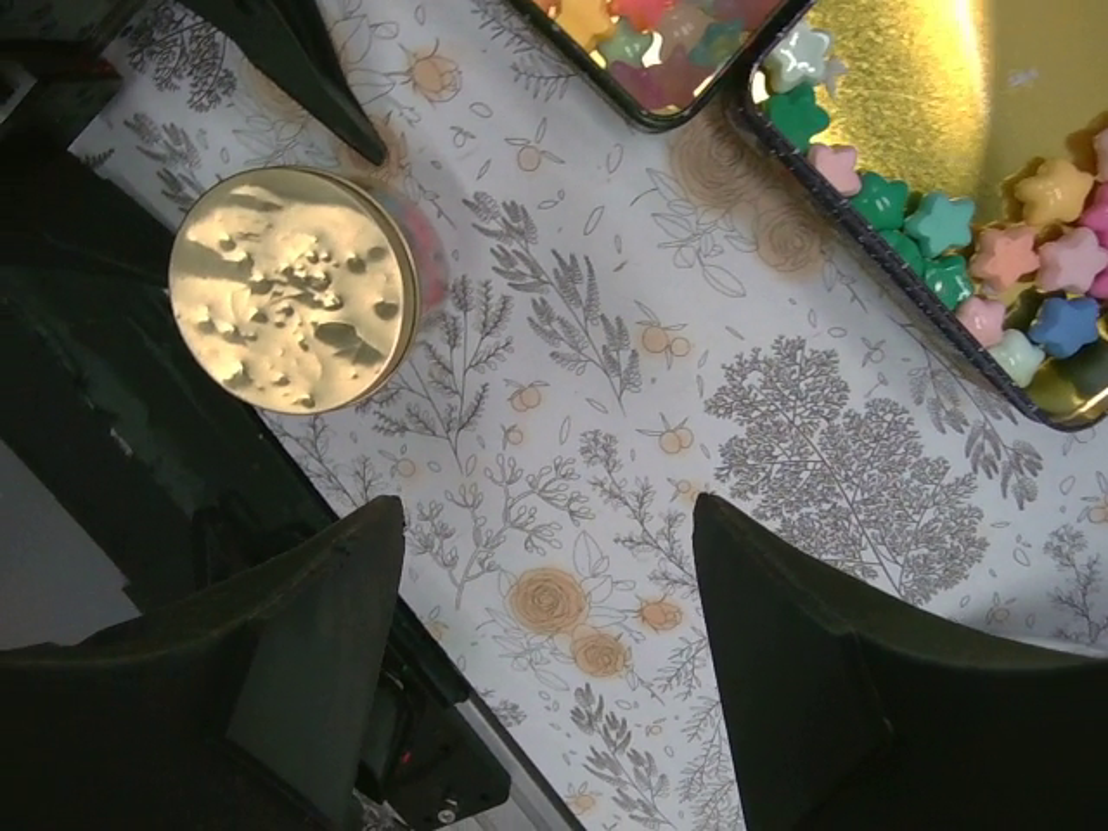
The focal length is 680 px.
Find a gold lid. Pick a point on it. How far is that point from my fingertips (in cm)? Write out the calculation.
Where the fingertips would meet: at (548, 511), depth ≈ 14.9 cm
Gold lid: at (295, 293), depth ≈ 22.5 cm
Ahead = object depth − fingertip depth = 22.5 − 14.9 = 7.6 cm
Right of the fingertips ≈ -8.5 cm
Down from the fingertips ≈ -6.2 cm
Distance = √(ahead² + right² + down²) = √(7.6² + (-8.5)² + (-6.2)²) = 13.0 cm
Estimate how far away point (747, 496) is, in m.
0.31
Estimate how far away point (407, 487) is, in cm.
32.3
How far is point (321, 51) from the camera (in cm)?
24.5
